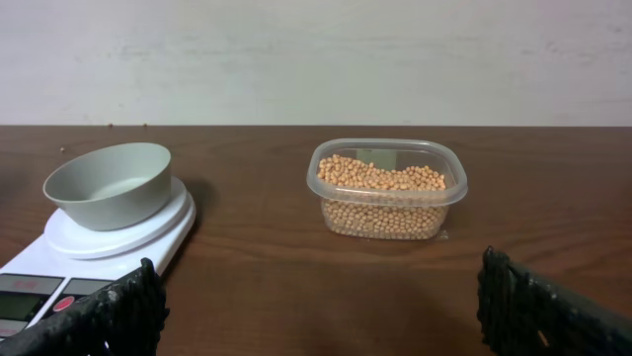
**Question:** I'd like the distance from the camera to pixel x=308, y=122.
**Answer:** 24.6 inches

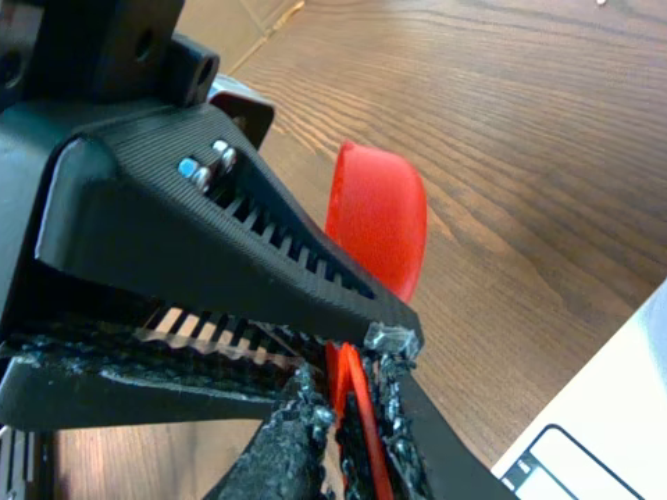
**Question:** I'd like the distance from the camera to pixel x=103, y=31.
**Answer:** 2.8 inches

